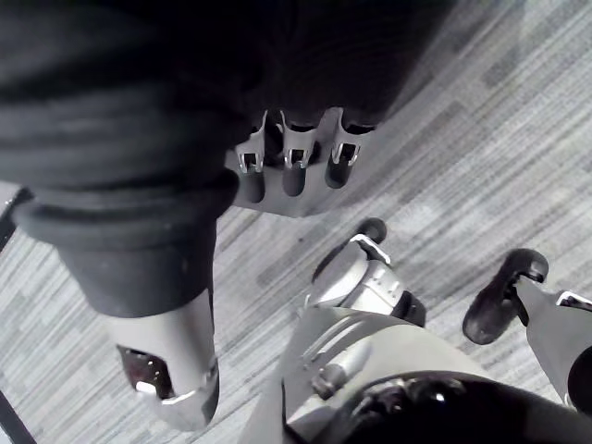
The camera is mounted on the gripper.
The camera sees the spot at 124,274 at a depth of 7cm.
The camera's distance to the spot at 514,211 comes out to 52cm.
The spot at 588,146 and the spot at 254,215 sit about 65cm from each other.
